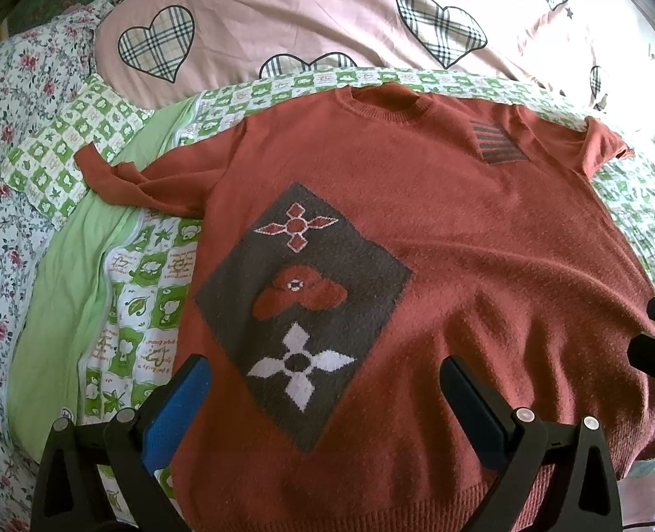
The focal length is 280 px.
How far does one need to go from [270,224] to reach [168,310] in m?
0.122

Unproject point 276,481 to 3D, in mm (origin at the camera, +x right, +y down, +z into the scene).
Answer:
(-29, 125, 122)

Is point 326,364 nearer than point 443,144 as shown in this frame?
Yes

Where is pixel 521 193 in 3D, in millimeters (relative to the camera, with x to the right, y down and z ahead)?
(221, -85, 249)

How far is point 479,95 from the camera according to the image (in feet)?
1.247

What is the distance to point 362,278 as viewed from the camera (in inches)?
7.91

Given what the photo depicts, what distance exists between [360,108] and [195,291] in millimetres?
337

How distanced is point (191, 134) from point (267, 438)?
0.455 meters

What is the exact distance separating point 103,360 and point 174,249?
0.136 m

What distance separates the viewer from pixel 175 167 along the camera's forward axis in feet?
1.088

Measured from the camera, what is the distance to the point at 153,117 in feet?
1.575

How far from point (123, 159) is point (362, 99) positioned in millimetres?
464

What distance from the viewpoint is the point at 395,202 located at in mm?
249

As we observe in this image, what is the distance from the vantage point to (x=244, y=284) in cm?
20.8

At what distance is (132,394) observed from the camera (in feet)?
0.526

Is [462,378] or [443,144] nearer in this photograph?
[462,378]

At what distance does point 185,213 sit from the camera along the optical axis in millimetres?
280

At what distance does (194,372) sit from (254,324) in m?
0.094

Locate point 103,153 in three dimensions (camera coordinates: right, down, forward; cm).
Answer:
(-46.0, -23.9, 39.1)

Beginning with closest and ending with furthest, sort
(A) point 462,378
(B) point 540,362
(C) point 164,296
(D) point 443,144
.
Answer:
1. (A) point 462,378
2. (B) point 540,362
3. (C) point 164,296
4. (D) point 443,144

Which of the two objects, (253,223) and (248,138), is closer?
(253,223)

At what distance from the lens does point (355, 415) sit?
0.143m

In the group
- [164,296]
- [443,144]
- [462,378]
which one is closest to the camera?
[462,378]
